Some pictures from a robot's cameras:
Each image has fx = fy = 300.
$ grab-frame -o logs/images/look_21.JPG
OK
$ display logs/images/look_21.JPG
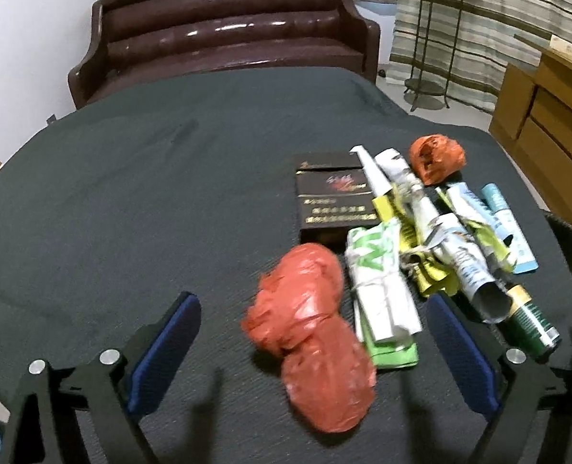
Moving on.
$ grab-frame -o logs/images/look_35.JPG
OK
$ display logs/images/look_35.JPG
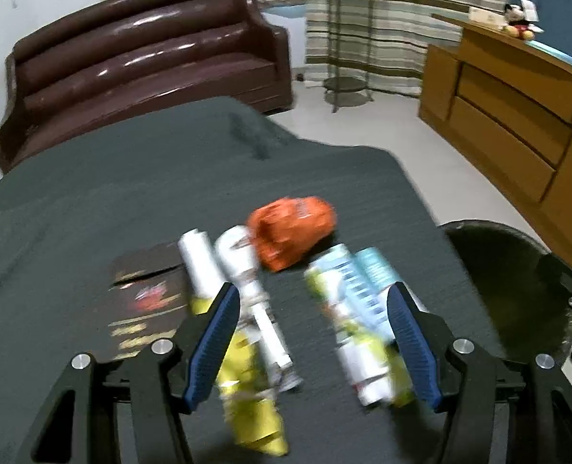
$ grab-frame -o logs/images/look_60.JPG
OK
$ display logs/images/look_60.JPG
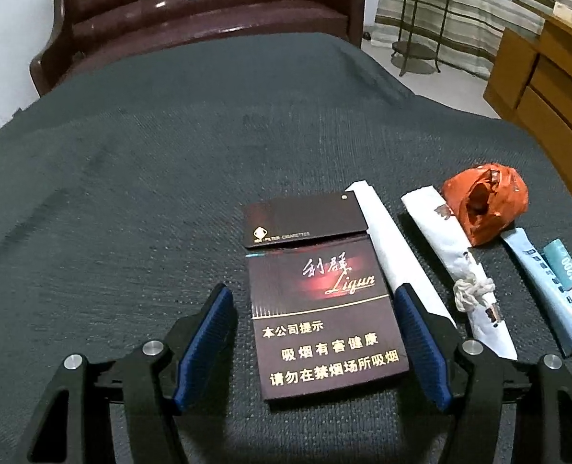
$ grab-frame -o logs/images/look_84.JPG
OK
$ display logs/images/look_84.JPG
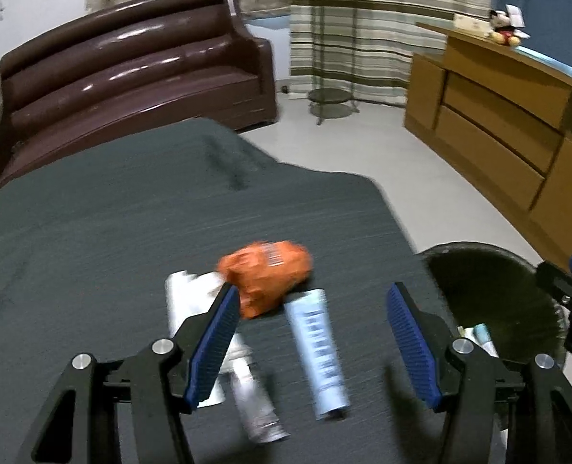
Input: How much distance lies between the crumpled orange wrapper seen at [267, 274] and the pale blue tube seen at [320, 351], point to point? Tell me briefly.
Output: Roughly 5.4 centimetres in a straight line.
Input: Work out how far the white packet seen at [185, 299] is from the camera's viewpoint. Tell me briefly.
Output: I'd estimate 18.4 centimetres.
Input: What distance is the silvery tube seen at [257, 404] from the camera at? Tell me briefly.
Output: 13.3 centimetres or so.
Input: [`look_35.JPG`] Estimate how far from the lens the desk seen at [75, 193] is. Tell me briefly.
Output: Roughly 28.9 centimetres from the viewpoint.
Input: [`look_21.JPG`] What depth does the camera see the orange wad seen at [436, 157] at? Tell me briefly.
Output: I'd say 20.0 centimetres.
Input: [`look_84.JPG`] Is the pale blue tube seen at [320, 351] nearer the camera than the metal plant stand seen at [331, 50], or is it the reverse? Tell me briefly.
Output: Looks like the pale blue tube.
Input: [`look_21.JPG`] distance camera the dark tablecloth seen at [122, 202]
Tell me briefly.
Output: About 21.3 centimetres from the camera.
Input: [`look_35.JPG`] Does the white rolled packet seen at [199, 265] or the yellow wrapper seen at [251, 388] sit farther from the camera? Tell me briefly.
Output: the white rolled packet
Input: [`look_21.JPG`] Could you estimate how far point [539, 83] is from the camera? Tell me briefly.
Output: Roughly 86.5 centimetres from the viewpoint.
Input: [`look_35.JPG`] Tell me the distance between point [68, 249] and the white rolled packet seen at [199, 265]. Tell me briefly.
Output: ~15.5 centimetres
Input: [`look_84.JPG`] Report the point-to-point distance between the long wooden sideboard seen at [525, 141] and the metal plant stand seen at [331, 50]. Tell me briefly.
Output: About 142.9 centimetres, straight-line.
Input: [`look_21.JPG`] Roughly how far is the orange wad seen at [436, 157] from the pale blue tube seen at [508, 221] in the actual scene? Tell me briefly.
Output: It's about 7.5 centimetres.
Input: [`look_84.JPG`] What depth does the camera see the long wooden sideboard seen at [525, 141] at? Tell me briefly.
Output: About 78.8 centimetres.
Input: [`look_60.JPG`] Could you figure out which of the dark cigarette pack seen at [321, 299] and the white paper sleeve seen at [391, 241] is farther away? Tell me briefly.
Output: The white paper sleeve.
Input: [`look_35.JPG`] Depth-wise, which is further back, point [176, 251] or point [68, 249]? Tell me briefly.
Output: It's point [68, 249].
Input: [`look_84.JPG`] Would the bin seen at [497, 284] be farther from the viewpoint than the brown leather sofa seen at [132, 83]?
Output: Nope.
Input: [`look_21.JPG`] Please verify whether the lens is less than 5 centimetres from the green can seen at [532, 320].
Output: Nope.
